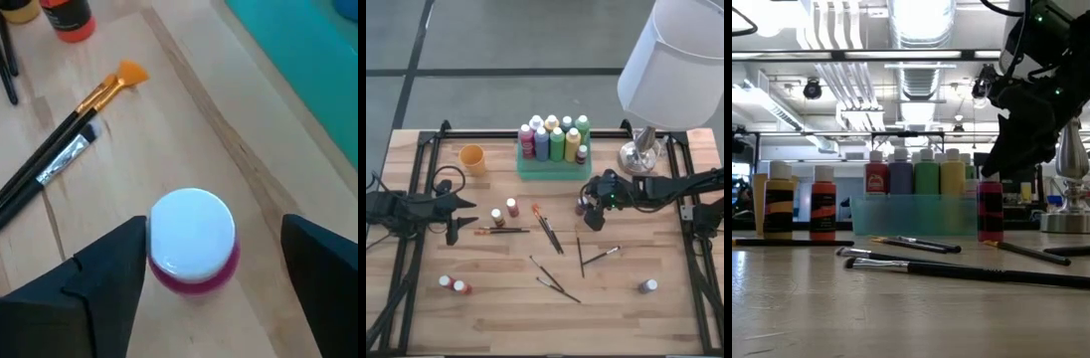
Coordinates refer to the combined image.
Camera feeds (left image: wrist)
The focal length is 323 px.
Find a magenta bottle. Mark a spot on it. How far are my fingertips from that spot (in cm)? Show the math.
Where the fingertips would meet: pixel (221, 230), depth ~ 10.9 cm
Magenta bottle: pixel (193, 244), depth ~ 9.0 cm
Ahead = object depth - fingertip depth = 9.0 - 10.9 = -1.9 cm
Right of the fingertips ~ -0.9 cm
Down from the fingertips ~ 0.0 cm
Straight-line distance = sqrt(ahead**2 + right**2 + down**2) = sqrt((-1.9)**2 + (-0.9)**2 + 0.0**2) = 2.1 cm
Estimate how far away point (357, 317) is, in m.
0.068
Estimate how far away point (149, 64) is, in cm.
24.3
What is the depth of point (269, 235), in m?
0.186
